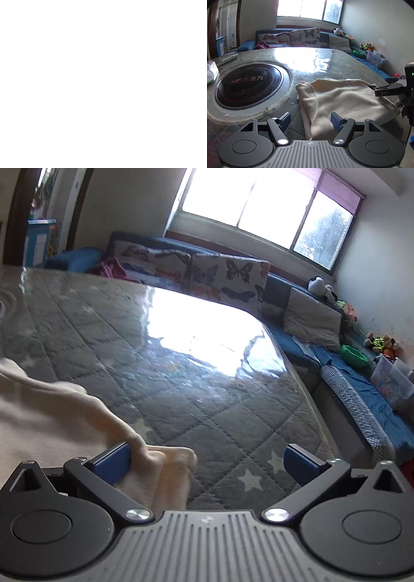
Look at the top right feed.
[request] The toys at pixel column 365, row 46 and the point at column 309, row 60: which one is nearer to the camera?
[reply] The point at column 309, row 60
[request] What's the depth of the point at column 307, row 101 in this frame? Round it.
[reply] 18cm
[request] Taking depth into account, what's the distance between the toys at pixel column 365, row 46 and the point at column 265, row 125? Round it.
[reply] 247cm
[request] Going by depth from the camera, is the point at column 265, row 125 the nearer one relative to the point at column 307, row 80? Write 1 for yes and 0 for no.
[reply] 1
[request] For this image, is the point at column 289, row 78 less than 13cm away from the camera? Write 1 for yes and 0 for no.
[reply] 0
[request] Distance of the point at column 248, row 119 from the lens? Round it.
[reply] 15cm
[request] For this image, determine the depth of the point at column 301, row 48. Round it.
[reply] 55cm
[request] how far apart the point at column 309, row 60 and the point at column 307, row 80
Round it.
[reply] 17cm
